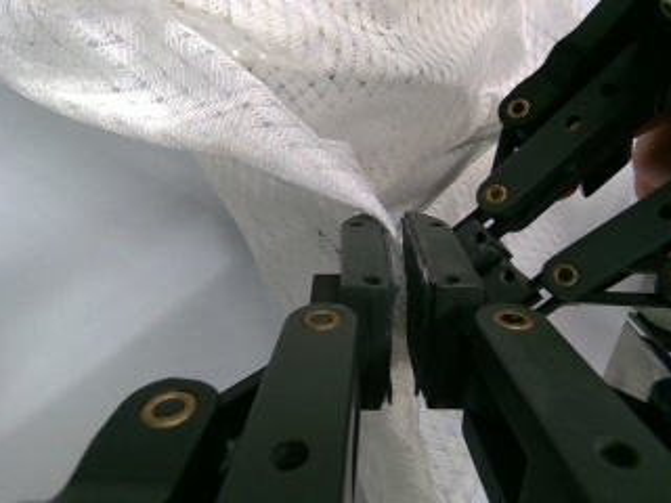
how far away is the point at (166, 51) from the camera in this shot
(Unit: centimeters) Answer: I'd say 11.1 centimeters.
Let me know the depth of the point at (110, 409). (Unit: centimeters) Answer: About 12.5 centimeters from the camera.
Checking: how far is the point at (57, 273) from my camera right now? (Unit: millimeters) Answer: 135 millimeters.
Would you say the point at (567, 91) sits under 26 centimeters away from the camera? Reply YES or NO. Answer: YES
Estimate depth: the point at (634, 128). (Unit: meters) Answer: The depth is 0.104 meters.
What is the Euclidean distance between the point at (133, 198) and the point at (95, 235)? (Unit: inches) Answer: Straight line: 0.7 inches.
